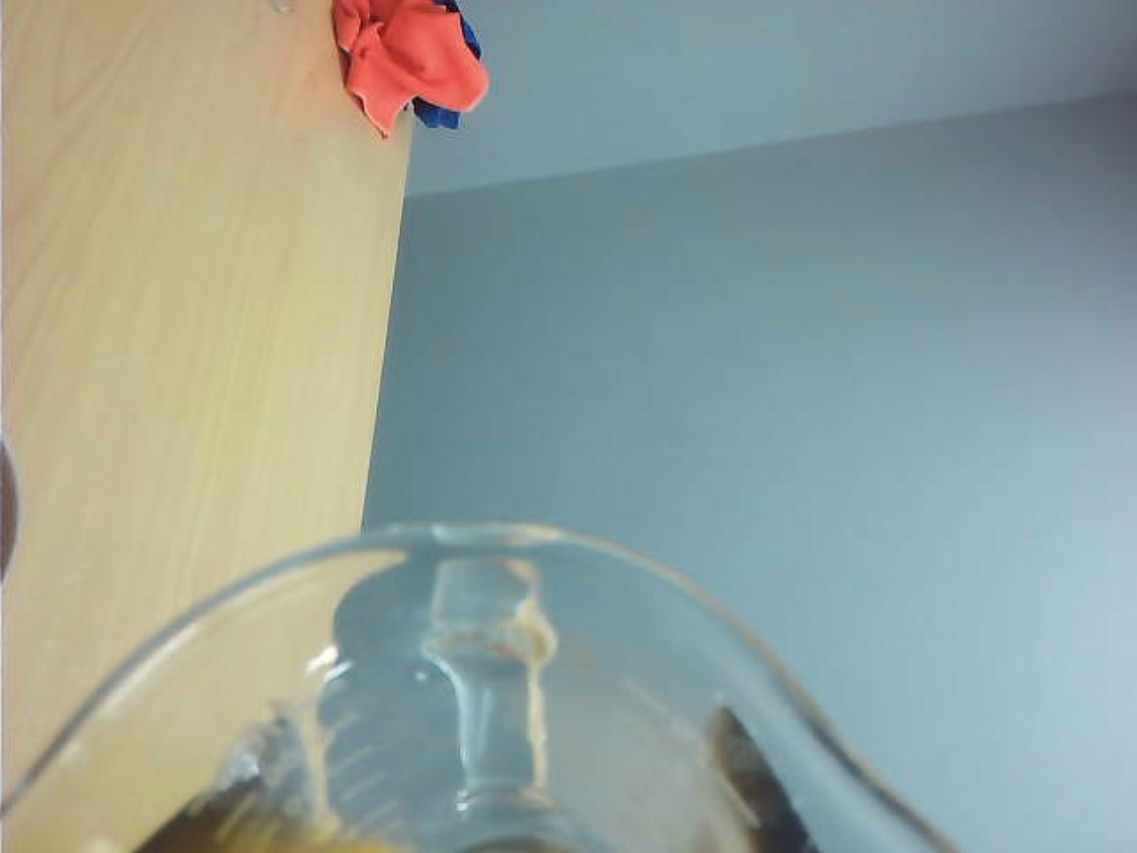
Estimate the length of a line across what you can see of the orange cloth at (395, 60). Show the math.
True size ≈ 11.6 cm
Edges: (349, 69), (466, 47)
Size in pixels = sqrt((466 - 349)^2 + (69 - 47)^2) = 119 px
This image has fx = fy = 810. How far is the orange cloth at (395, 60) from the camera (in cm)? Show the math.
Distance from the camera = focal length * true size / size in pixels = 810 * 11.6 / 119 = 79.0 cm
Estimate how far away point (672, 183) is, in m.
2.318
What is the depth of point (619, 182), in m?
2.369
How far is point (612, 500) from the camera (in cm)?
185.4
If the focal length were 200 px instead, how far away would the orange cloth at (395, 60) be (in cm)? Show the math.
Distance from the camera = focal length * true size / size in pixels = 200 * 11.6 / 119 = 19.5 cm
